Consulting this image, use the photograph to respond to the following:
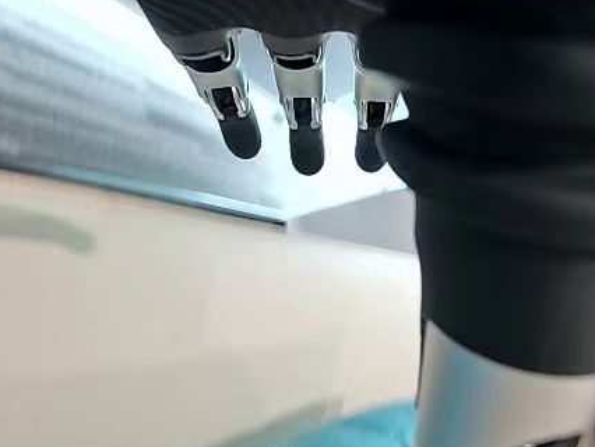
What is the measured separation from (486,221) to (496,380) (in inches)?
0.98

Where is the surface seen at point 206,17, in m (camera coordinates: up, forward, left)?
(0.039, 0.088, 0.017)

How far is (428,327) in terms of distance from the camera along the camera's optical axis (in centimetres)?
7.1

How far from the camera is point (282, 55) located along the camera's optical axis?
138 mm

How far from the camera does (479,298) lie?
60 millimetres

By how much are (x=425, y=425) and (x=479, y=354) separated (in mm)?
20

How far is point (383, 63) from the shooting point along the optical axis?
6.0 centimetres

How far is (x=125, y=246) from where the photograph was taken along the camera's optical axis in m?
0.224

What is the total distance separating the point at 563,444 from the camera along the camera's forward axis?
0.203 ft

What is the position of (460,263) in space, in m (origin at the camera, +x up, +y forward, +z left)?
(-0.006, 0.061, -0.023)

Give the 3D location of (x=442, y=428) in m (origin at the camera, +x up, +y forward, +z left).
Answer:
(-0.034, 0.069, -0.024)

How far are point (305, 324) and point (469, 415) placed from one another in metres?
0.239

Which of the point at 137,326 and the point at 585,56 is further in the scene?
the point at 137,326

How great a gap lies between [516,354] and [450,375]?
0.011 metres

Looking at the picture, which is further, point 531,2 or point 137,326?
point 137,326

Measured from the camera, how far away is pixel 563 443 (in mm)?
62

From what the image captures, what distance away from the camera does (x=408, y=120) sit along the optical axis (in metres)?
0.064

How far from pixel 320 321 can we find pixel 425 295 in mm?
249

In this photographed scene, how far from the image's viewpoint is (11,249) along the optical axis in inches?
7.45
